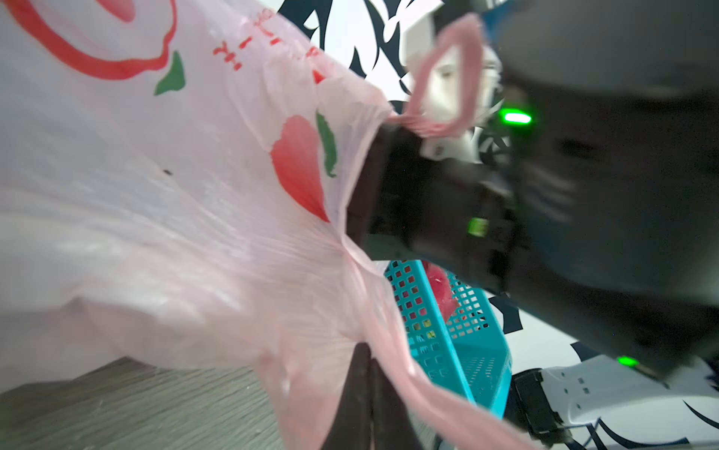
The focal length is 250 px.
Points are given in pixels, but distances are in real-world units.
The point at x=590, y=378 lies at a distance from the point at x=491, y=326 of about 5.1 in.
Going straight from the point at x=346, y=416 to the point at x=580, y=420 covers 19.2 in.
The distance from the camera to the point at x=580, y=420 comes out to 14.2 in.
The vector from the point at x=468, y=179 to the point at x=176, y=398 has a length of 7.7 in.
Along the optical axis, the point at x=491, y=326 lies beyond the point at x=378, y=369 by 13.6 in.
The estimated depth of the point at x=346, y=416 from the camera is 2.4 in.
